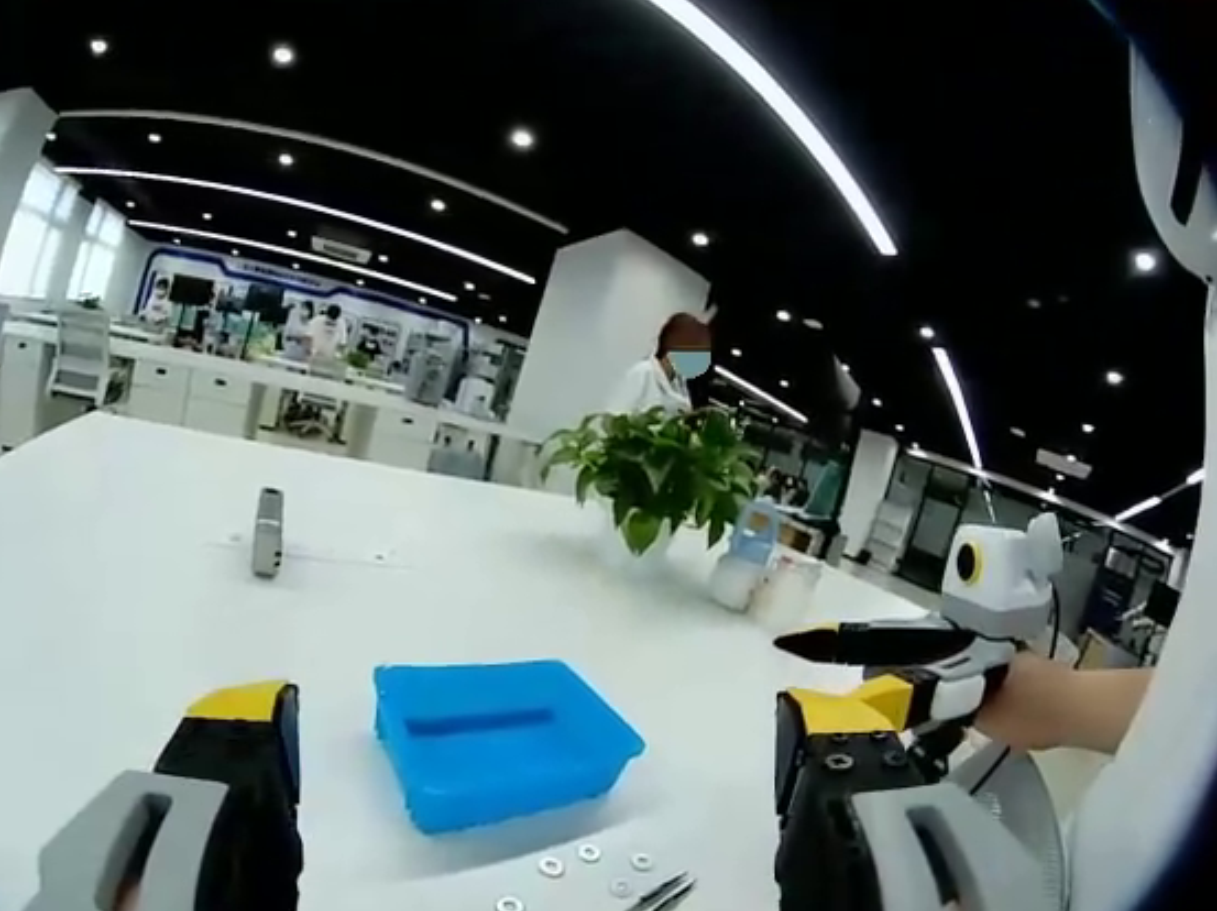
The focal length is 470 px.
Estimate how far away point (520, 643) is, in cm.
48.7
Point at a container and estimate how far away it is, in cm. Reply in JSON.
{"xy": [496, 742], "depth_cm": 31.4}
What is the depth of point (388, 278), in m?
4.77
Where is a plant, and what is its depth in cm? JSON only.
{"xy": [672, 469], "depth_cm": 72.8}
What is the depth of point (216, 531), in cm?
48.0
